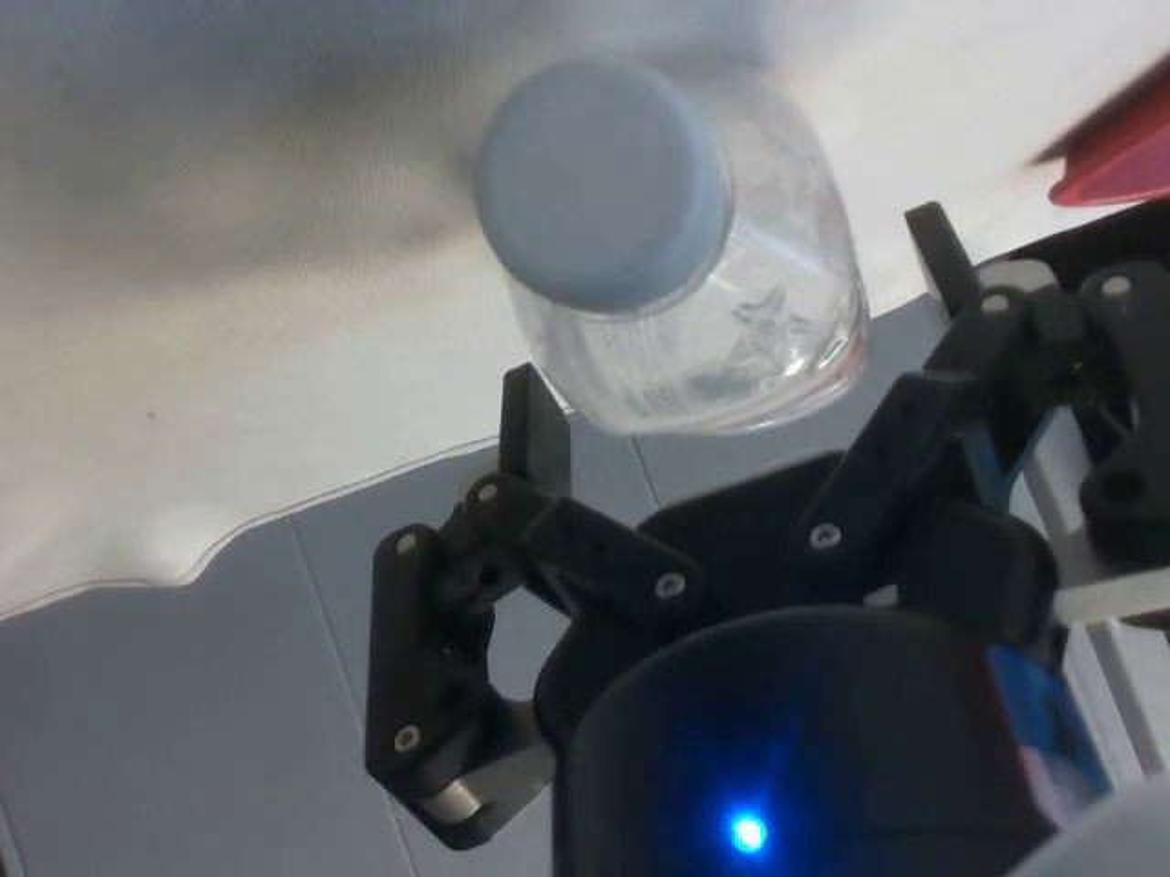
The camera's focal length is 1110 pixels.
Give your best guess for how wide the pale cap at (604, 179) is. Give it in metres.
Approx. 0.032 m
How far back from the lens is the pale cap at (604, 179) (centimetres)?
Approx. 14.2 cm
